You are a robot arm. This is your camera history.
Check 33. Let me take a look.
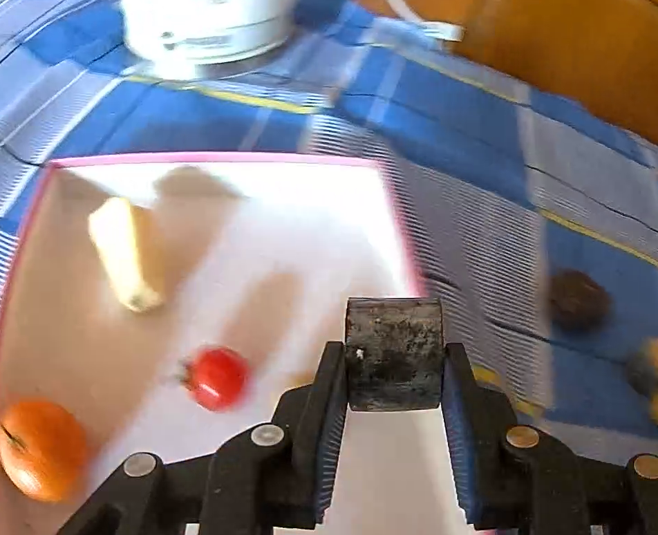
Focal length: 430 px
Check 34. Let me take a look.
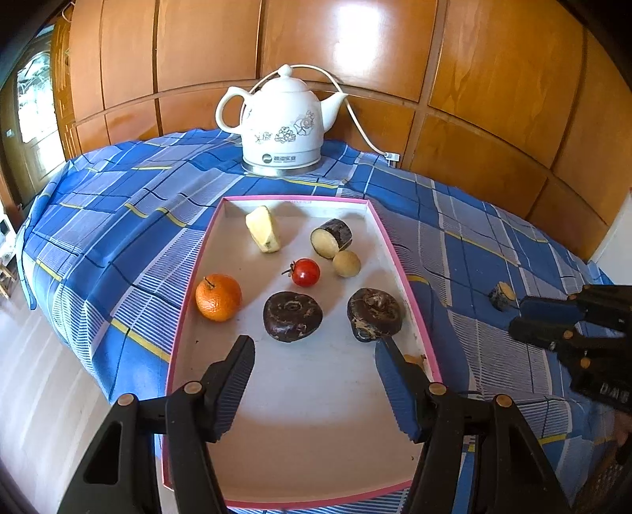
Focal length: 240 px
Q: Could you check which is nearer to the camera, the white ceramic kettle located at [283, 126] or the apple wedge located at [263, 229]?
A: The apple wedge
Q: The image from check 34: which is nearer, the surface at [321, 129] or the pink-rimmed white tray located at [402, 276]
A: The pink-rimmed white tray located at [402, 276]
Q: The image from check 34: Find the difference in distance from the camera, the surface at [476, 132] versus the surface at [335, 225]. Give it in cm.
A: Approx. 14 cm
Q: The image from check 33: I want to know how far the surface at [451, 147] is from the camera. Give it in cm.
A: Approx. 29 cm
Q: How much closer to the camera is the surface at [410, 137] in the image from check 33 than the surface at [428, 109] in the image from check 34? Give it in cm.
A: 10 cm
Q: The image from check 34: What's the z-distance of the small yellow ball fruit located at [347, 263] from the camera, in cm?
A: Approx. 23 cm
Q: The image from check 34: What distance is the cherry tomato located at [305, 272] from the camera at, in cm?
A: Approx. 21 cm
